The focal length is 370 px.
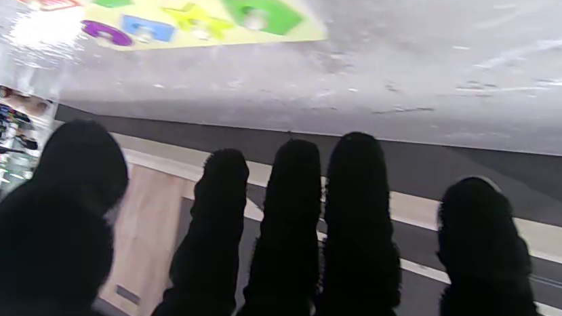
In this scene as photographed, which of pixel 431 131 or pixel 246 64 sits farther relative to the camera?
pixel 431 131

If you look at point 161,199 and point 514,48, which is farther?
point 161,199

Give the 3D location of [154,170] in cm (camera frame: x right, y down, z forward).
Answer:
(-27.2, 2.6, 76.8)

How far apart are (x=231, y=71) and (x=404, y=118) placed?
0.627 ft

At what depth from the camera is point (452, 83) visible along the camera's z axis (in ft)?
0.960

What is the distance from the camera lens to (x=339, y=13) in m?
0.219

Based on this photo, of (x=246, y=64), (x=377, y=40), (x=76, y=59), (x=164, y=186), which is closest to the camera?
(x=377, y=40)

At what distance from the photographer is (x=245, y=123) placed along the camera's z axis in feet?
1.981

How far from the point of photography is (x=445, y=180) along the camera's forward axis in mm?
495

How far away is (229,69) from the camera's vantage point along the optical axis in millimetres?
352

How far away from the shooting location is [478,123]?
38.1cm

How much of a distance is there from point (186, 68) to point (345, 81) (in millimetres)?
157

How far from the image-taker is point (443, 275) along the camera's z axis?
1.584 ft

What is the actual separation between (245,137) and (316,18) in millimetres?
450

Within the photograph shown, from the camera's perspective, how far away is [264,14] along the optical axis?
22.6cm

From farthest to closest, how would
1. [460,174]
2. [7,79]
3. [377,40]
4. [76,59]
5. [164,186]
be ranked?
[164,186] > [7,79] > [460,174] > [76,59] > [377,40]

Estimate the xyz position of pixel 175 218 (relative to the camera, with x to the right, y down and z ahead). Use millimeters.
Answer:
(-214, 121, 728)

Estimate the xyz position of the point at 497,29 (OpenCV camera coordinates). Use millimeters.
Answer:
(113, -68, 210)

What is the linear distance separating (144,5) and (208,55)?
8.7cm

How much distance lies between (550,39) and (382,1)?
9.1 cm

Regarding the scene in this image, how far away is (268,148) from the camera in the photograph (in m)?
0.637

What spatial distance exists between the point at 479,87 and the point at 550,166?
216mm
